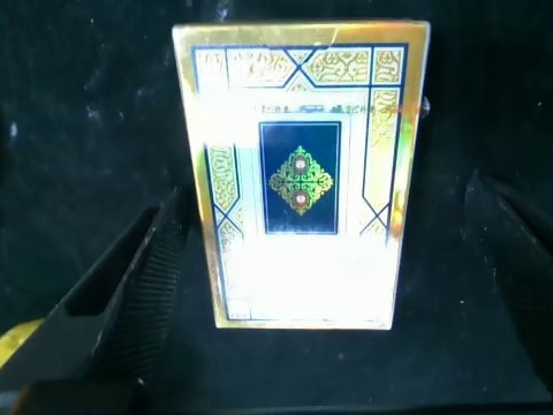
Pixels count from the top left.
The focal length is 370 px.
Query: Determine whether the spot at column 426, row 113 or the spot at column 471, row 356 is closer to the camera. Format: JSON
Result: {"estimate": "spot at column 426, row 113"}
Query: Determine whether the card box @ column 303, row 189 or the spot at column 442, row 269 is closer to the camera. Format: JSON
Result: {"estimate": "card box @ column 303, row 189"}
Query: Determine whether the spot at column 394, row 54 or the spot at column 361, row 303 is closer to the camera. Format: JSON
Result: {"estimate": "spot at column 394, row 54"}
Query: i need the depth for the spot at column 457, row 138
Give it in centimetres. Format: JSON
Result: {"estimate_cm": 11.2}
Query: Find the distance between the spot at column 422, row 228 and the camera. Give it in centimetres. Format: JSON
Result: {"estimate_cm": 12.6}
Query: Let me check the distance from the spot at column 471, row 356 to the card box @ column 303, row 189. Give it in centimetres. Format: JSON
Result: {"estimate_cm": 10.9}
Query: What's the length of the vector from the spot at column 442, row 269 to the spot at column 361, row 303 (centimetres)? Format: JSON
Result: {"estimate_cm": 3.6}
